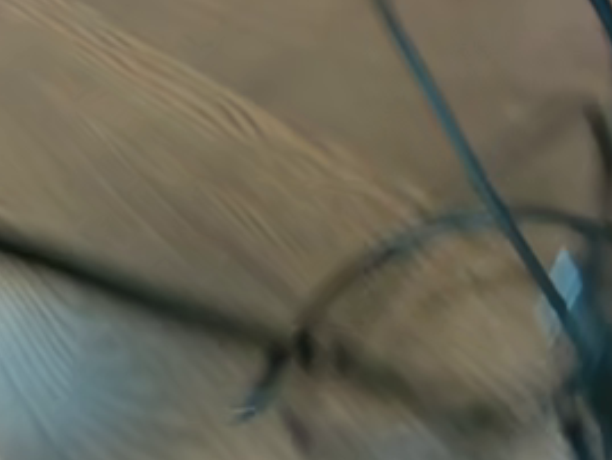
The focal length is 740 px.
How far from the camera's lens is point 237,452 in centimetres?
35.8

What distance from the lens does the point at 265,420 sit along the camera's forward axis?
14.00 inches

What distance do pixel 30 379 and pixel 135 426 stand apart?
113mm

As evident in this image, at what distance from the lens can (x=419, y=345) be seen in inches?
12.88

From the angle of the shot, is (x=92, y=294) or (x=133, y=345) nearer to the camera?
(x=133, y=345)

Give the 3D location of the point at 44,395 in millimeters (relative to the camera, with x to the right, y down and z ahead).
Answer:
(-170, 107, 458)

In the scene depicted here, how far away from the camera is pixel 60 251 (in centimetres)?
50.2

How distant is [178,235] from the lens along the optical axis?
439 mm

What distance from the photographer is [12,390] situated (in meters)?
0.479

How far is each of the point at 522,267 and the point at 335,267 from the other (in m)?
0.090

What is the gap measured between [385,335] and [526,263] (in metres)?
0.069

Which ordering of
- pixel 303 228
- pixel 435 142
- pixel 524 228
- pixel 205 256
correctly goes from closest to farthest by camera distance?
pixel 524 228 < pixel 435 142 < pixel 303 228 < pixel 205 256

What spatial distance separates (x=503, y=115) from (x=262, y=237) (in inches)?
5.29

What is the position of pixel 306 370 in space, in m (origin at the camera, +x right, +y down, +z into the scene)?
(-0.001, 0.068, 0.354)

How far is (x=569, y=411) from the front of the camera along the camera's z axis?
0.284 metres

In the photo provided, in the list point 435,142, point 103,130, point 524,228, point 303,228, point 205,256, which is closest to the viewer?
point 524,228

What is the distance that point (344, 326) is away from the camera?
13.82 inches

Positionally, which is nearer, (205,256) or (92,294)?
(205,256)

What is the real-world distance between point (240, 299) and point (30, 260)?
0.207 m

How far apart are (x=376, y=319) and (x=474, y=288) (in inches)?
1.83

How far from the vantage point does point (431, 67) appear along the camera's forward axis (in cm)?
37.9

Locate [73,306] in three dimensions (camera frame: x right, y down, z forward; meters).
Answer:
(-0.154, 0.050, 0.472)

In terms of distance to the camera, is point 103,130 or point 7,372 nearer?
point 7,372
